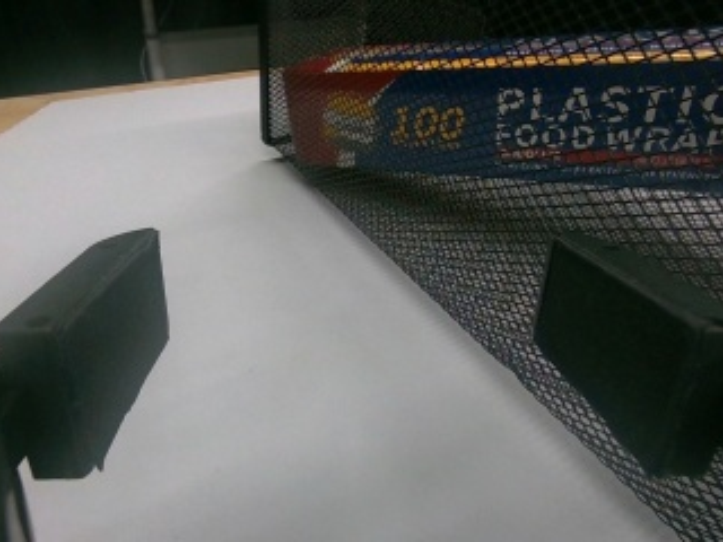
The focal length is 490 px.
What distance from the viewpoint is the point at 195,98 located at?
41.0 centimetres

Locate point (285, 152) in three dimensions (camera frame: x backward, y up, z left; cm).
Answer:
(-31.5, 7.7, 4.9)

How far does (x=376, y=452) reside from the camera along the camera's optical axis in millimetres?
167

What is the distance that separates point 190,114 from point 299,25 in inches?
5.86

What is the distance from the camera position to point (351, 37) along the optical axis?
0.269 metres

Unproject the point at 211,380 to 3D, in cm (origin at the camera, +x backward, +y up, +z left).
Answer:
(-18.3, -4.2, 5.8)

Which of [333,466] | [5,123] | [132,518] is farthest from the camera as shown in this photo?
[5,123]

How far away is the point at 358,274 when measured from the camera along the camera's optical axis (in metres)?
0.241

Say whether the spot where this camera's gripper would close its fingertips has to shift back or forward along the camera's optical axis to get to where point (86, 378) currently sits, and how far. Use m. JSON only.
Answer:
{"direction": "back", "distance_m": 0.036}

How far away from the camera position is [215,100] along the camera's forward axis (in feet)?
1.334

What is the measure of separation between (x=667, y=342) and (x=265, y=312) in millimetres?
164

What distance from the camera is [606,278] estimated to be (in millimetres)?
88

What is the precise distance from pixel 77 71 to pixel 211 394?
1.596 meters

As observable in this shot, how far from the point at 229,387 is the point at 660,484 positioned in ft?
0.486

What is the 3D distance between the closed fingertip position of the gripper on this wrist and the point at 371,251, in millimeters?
150

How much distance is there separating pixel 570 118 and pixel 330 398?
152 mm

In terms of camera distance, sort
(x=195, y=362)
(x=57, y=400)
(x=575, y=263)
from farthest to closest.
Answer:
1. (x=195, y=362)
2. (x=575, y=263)
3. (x=57, y=400)

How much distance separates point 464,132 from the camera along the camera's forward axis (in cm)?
23.2

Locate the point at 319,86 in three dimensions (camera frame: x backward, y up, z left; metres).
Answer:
(-0.263, 0.099, 0.023)

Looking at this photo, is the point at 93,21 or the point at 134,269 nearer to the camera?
the point at 134,269

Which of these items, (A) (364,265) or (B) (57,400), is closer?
(B) (57,400)

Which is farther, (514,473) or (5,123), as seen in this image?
(5,123)

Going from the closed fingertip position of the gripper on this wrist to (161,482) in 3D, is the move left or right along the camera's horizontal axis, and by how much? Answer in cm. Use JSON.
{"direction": "left", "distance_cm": 5.9}

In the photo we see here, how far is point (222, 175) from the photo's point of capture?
308 millimetres

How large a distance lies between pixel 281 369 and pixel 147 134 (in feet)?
0.797

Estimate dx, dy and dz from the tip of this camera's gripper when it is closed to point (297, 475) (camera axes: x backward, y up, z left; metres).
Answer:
(-0.050, -0.071, 0.017)

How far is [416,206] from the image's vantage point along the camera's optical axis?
0.923 ft
